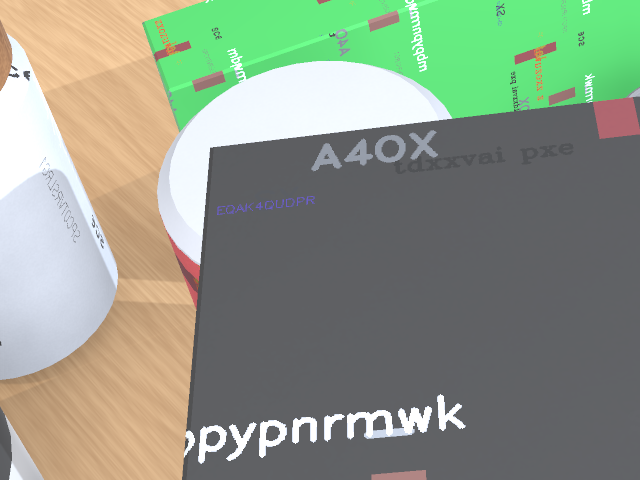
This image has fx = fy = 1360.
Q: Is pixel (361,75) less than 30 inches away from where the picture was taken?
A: Yes
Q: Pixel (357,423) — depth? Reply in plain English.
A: 6.5 inches from the camera.
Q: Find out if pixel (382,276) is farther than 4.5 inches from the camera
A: Yes
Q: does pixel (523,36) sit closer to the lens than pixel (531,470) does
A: No
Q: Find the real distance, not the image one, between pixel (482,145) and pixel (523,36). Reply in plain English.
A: It's about 8.9 inches.
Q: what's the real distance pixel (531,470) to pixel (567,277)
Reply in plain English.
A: My estimate is 1.1 inches.
